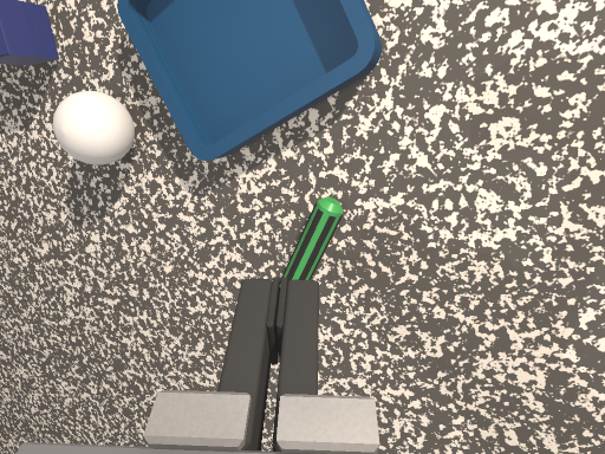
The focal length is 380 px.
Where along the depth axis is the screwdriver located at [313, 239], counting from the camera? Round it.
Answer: 0.19 m
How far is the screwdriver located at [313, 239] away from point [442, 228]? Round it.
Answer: 0.06 m
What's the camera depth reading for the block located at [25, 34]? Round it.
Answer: 0.21 m
